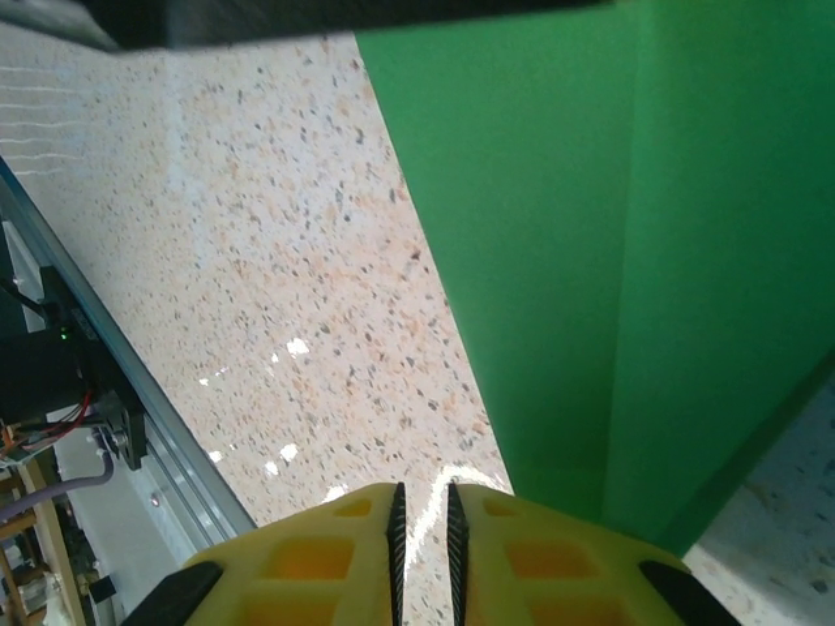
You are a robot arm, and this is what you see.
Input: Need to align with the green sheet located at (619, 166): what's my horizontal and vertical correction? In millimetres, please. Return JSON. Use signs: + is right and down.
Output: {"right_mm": 31, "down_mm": -58}
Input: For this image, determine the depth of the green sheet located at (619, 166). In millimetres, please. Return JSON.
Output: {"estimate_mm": 82}
